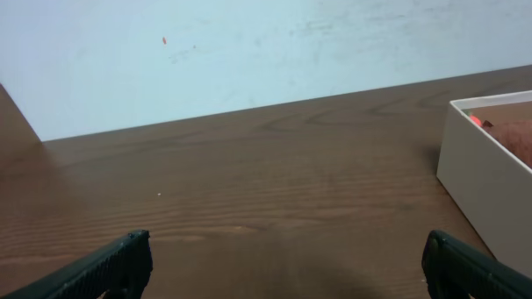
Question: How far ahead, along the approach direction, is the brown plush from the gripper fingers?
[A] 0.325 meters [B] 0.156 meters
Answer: B

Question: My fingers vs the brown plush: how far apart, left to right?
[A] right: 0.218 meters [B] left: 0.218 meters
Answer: A

